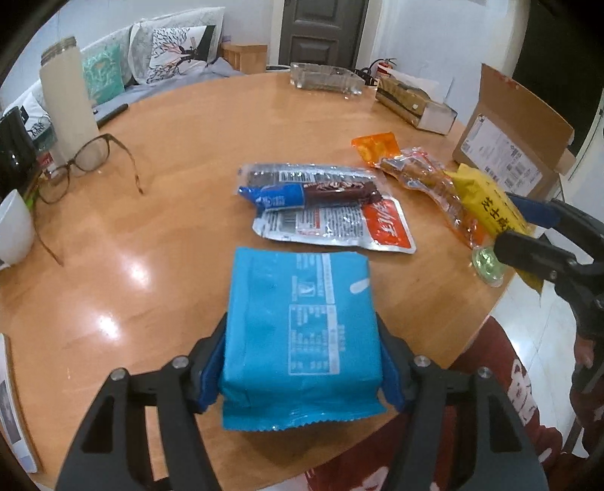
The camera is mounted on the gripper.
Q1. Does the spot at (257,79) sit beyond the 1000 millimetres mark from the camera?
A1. no

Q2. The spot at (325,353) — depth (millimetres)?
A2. 81 millimetres

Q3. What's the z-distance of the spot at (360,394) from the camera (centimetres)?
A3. 7.7 centimetres

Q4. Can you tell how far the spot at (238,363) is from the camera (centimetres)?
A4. 7.6 centimetres

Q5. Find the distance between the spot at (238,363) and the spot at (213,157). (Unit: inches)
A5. 8.6 inches

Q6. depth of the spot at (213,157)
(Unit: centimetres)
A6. 22.1 centimetres

